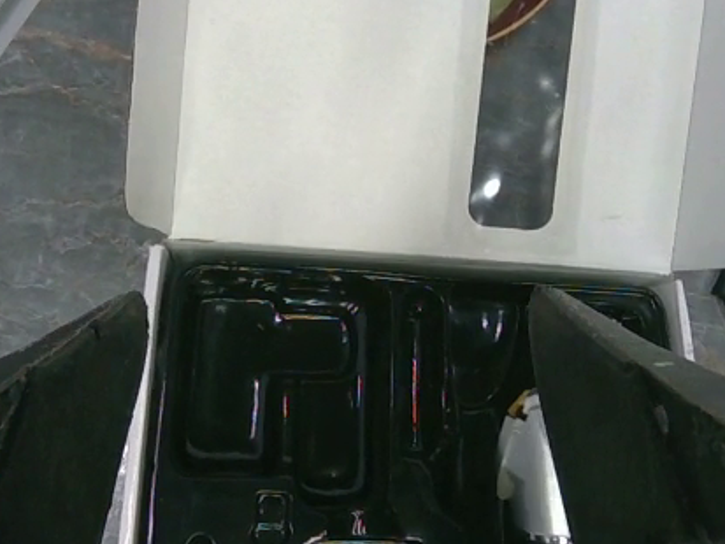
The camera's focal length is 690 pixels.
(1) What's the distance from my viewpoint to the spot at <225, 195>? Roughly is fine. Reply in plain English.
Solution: Seen from the camera, the spot at <225, 195> lies at a depth of 315 mm.
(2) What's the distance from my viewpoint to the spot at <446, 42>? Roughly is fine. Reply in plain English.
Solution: From the look of it, the spot at <446, 42> is 321 mm from the camera.
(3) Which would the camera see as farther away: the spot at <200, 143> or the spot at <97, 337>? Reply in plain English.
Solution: As for the spot at <200, 143> and the spot at <97, 337>, the farther away is the spot at <200, 143>.
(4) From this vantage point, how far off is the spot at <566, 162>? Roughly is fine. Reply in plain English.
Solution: The z-distance from the camera to the spot at <566, 162> is 345 mm.
